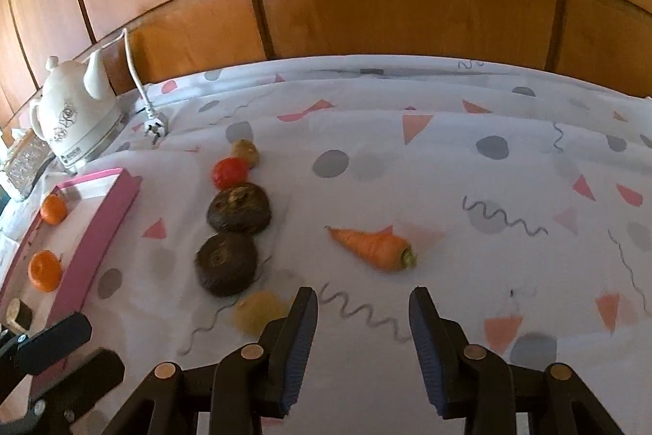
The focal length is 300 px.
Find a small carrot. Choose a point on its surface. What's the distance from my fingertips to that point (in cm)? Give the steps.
Where the fingertips would meet: at (364, 296), depth ≈ 12.9 cm
Small carrot: at (383, 249), depth ≈ 16.8 cm
Ahead = object depth − fingertip depth = 16.8 − 12.9 = 3.9 cm
Right of the fingertips ≈ 1.1 cm
Down from the fingertips ≈ -1.7 cm
Distance = √(ahead² + right² + down²) = √(3.9² + 1.1² + (-1.7)²) = 4.4 cm
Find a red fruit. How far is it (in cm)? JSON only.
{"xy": [230, 171], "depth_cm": 21.8}
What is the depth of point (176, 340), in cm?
14.6
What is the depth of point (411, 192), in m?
0.215
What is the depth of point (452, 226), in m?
0.193
